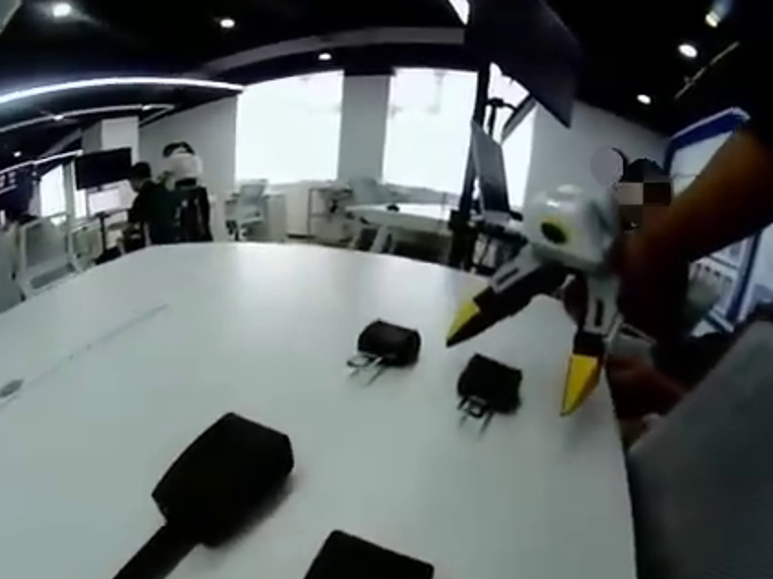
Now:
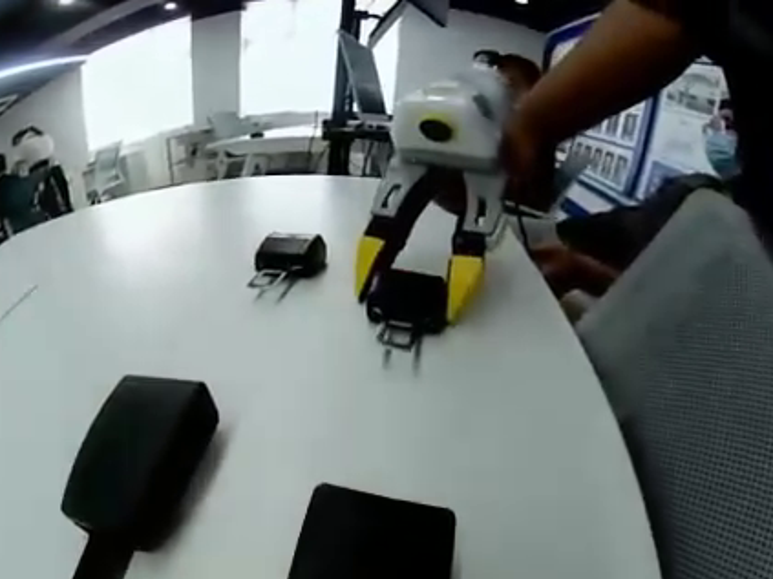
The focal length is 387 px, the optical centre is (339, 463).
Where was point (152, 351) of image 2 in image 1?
[256, 395]
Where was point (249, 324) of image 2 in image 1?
[341, 395]
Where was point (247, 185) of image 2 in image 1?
[374, 260]
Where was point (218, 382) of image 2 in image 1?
[301, 436]
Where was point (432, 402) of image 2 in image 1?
[472, 494]
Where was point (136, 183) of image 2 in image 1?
[274, 224]
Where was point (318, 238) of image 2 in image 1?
[416, 334]
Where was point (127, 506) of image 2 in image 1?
[204, 507]
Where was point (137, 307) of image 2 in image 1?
[252, 354]
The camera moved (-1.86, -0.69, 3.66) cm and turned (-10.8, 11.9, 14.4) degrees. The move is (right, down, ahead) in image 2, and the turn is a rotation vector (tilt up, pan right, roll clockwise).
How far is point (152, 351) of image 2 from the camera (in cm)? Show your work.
In image 1: (256, 395)
Lens distortion: too large to triangulate
Depth ≈ 21.3 cm
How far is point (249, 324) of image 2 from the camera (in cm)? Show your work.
In image 1: (341, 395)
Lens distortion: too large to triangulate
Depth ≈ 22.9 cm
